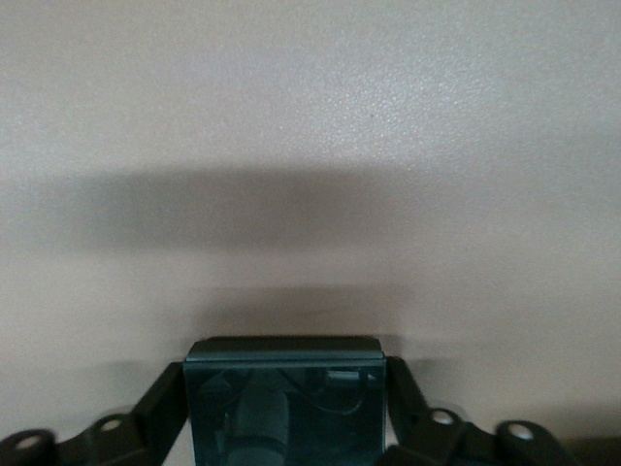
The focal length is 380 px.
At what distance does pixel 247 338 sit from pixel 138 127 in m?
0.087

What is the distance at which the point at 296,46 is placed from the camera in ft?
0.406

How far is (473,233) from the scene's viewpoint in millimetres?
135

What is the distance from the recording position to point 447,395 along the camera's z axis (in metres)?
0.148

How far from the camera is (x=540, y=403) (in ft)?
0.485

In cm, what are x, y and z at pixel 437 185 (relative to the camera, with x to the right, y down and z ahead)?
(4.4, -1.7, 13.2)

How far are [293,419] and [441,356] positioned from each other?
2.39 inches

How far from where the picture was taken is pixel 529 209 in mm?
133

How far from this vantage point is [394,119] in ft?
0.420

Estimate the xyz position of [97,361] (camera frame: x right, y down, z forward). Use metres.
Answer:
(-0.086, 0.051, 0.148)

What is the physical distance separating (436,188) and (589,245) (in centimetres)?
6.0

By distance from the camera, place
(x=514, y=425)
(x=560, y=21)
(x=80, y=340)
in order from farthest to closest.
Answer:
(x=80, y=340) → (x=560, y=21) → (x=514, y=425)

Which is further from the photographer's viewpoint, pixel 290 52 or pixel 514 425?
pixel 290 52

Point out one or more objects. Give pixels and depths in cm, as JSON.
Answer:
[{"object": "black phone", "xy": [281, 408], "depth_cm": 13.2}]

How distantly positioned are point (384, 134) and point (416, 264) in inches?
1.90

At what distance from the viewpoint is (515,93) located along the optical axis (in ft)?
0.410

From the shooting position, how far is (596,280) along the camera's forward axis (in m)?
0.137

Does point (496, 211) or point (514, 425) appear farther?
point (496, 211)
